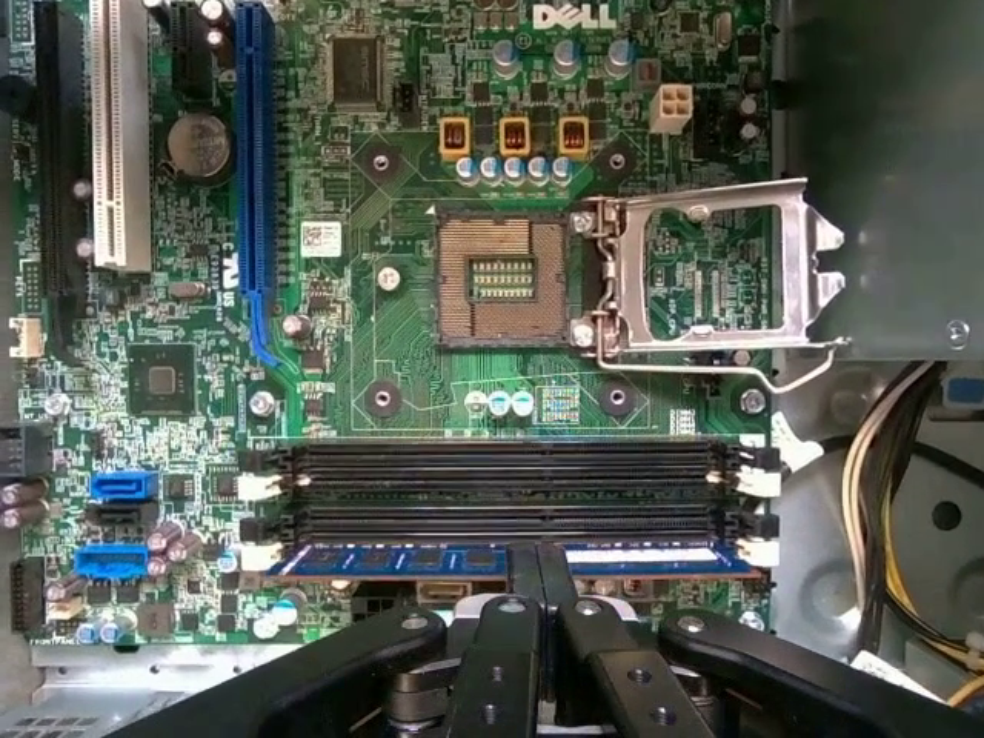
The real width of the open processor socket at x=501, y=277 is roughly 4 centimeters.
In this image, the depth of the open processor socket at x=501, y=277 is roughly 19 centimeters.
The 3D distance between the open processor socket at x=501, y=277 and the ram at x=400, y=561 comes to 9 centimeters.
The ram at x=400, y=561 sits 18 centimeters from the camera.
